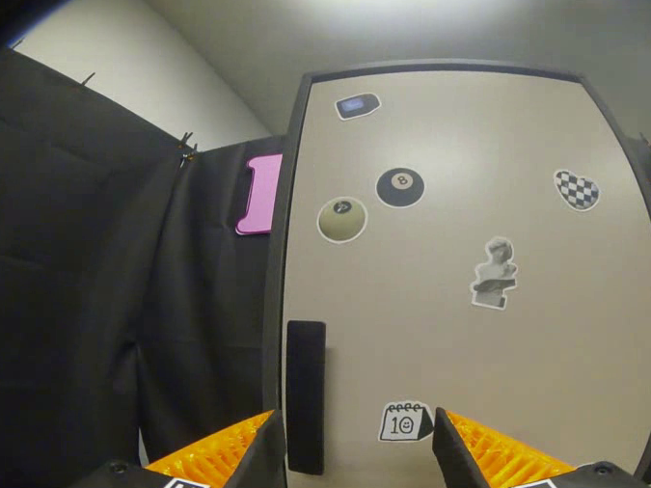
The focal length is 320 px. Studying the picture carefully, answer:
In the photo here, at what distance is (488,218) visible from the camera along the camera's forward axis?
23.0 centimetres

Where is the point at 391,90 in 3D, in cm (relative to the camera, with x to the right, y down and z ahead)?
(7.0, -21.0, 32.0)

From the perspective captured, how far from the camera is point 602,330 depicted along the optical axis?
0.162m

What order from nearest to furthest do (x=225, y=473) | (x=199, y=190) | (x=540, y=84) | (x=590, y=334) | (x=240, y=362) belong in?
(x=225, y=473), (x=590, y=334), (x=540, y=84), (x=240, y=362), (x=199, y=190)

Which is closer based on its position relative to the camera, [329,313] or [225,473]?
[225,473]

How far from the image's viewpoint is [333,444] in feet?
0.668

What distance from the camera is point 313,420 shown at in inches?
7.36

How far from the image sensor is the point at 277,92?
229.3cm

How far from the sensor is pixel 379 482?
178 mm

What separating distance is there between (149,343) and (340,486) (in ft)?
3.007

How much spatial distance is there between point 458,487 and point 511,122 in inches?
13.44

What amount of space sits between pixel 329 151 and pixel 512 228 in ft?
0.639

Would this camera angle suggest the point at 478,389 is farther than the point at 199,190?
No

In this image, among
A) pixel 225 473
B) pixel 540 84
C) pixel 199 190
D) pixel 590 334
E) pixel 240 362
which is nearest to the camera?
pixel 225 473

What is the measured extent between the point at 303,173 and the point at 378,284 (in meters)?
0.150

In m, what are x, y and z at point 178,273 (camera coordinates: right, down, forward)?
(-0.485, 0.094, 0.934)

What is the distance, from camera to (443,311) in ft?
0.710

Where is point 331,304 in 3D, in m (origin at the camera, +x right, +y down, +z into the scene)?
(0.004, 0.056, 0.248)

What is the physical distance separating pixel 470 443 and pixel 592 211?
0.805ft

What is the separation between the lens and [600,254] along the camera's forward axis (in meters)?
0.183

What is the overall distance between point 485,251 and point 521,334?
80 millimetres

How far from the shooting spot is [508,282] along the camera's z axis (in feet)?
0.678
